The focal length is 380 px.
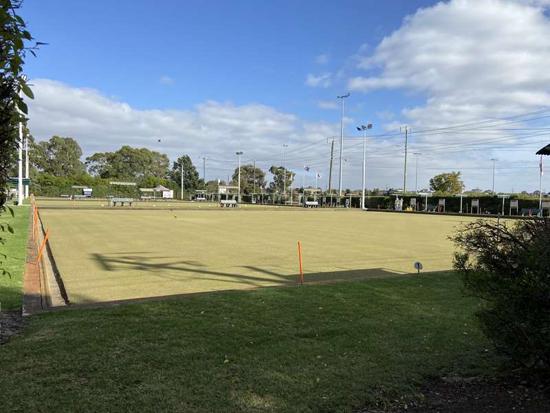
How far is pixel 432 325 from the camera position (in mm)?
5207

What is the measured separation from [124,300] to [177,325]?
1.90 meters

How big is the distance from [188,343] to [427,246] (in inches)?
559

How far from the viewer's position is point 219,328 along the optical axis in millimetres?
4914

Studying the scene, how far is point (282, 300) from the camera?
6359mm

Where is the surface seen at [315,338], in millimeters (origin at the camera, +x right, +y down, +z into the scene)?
(504, 1621, 4676)

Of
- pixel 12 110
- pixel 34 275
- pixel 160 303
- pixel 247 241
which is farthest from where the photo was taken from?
pixel 247 241

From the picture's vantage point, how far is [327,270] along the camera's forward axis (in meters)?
10.1

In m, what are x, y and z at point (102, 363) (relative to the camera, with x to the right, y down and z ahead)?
(-1.73, 1.57, 3.80)

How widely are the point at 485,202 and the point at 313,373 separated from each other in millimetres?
58353

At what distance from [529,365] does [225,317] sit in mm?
3588

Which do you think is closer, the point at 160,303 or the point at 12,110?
the point at 12,110

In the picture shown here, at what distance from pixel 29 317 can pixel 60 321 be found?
0.67 m

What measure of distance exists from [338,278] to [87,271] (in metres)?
6.16

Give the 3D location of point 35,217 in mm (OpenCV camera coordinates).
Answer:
(-10221, 484, 16203)

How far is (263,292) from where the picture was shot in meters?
6.89

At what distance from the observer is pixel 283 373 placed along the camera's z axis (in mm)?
3723

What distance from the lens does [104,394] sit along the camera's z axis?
3238 millimetres

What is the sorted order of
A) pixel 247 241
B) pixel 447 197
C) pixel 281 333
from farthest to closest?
pixel 447 197
pixel 247 241
pixel 281 333

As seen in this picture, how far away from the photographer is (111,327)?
15.8ft

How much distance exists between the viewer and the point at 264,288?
744 cm

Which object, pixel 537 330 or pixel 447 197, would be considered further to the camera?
pixel 447 197

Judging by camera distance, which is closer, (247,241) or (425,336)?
(425,336)
